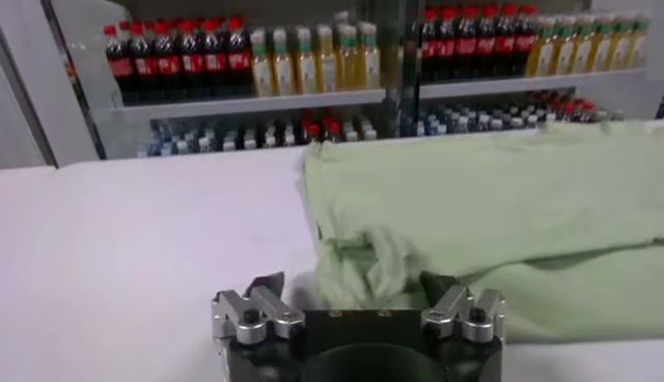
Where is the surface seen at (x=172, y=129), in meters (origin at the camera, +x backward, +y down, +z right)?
(-1.329, -0.262, -0.621)

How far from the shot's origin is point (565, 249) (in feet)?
0.881

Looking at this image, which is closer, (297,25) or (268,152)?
(268,152)

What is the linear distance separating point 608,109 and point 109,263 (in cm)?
170.3

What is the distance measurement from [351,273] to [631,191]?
1.028 feet

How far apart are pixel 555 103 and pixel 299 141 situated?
1.028 meters

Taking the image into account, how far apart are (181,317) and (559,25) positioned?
1440mm

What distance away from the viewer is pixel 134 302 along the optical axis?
0.238 meters

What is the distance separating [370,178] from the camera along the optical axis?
15.46 inches

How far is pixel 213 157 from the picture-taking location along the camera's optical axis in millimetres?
461

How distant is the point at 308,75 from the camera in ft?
3.661

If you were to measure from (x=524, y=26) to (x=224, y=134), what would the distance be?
1.117 metres

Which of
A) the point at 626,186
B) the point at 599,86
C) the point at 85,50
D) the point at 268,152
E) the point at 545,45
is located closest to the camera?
the point at 626,186

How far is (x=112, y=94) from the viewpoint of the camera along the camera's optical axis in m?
1.089

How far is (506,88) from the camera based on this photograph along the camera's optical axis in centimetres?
119.5

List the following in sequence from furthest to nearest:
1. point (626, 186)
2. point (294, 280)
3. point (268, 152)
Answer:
point (268, 152) → point (626, 186) → point (294, 280)

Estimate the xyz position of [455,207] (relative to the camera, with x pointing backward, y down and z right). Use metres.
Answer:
(-0.338, 0.010, 0.122)

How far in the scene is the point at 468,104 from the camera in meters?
1.442

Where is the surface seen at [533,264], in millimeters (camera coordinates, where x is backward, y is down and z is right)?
(-264, 52, 156)

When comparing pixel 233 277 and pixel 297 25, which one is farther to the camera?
pixel 297 25

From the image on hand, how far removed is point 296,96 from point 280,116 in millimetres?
266

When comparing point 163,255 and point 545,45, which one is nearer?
point 163,255

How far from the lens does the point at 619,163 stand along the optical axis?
40.1 cm
